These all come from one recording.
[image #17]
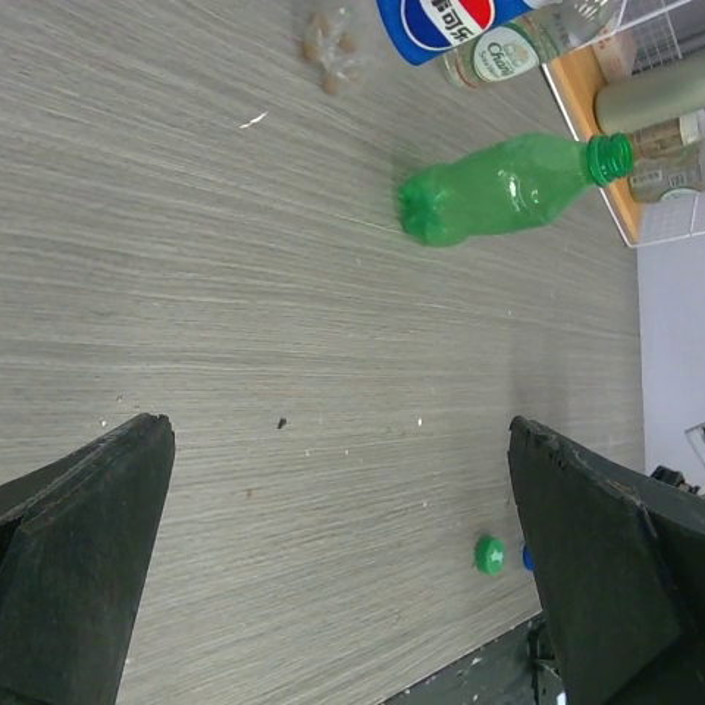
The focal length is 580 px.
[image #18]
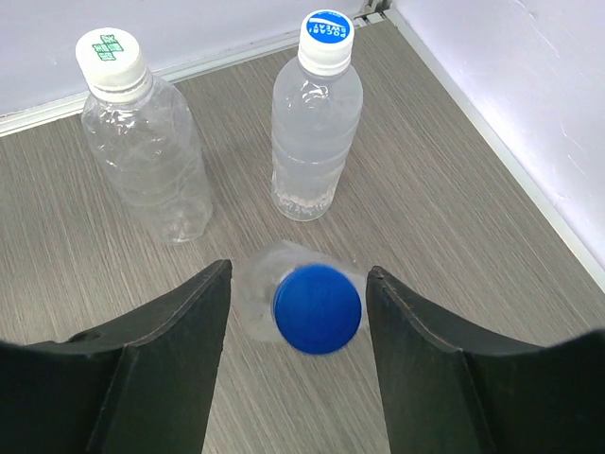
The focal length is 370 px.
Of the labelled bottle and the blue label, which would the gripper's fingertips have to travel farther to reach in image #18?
The blue label.
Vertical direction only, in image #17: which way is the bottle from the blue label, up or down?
Down.
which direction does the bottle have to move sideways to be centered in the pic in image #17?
Left.
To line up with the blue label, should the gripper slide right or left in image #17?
Right.
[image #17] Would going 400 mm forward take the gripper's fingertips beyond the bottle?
Yep.
